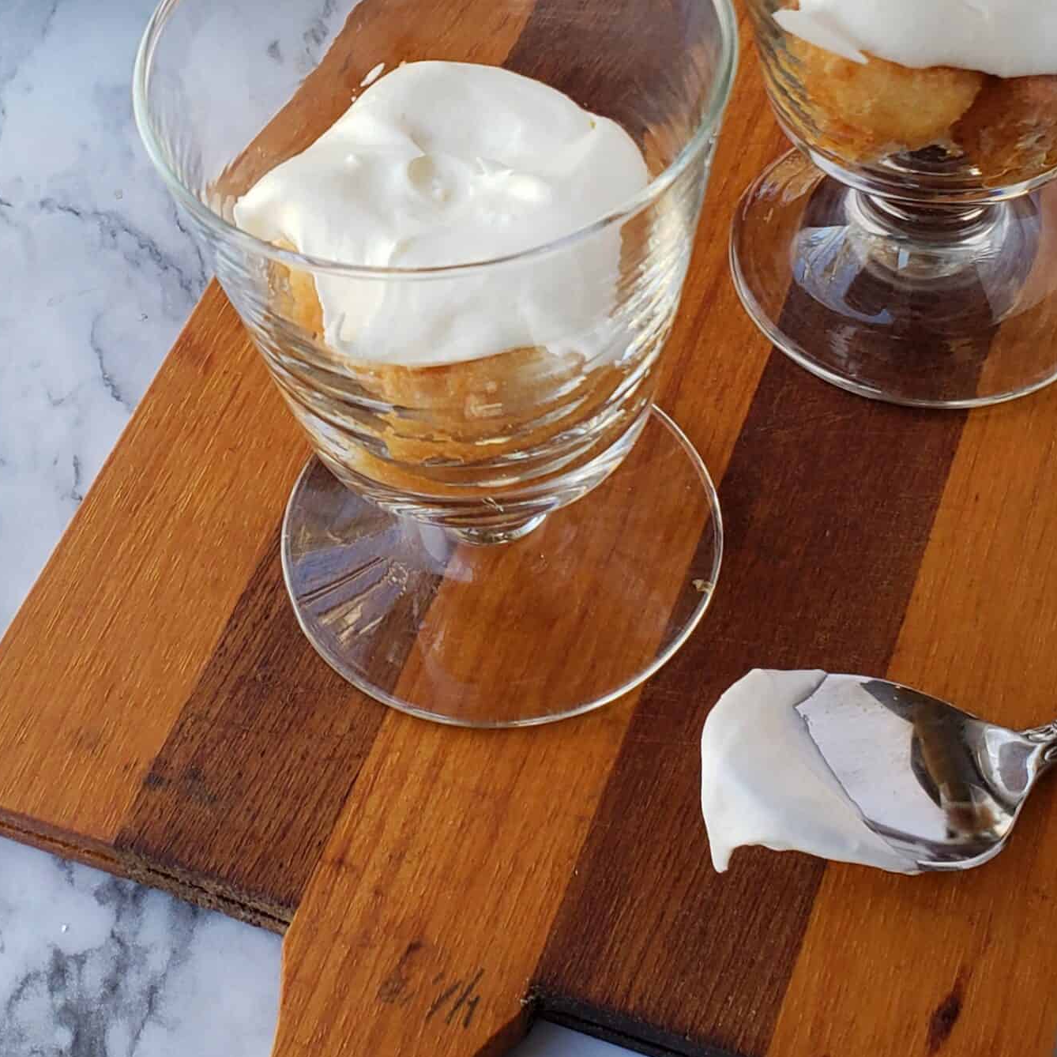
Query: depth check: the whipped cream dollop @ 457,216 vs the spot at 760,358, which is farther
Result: the spot at 760,358
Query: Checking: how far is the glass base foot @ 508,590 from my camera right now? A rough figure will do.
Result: 47 centimetres.
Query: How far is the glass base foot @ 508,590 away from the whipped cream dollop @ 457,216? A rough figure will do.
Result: Around 8 centimetres.
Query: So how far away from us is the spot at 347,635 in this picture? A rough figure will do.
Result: Maybe 46 centimetres.
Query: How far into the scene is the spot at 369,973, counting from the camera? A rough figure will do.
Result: The camera is 43 centimetres from the spot at 369,973.
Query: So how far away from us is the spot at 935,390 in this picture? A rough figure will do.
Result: Maybe 48 centimetres.
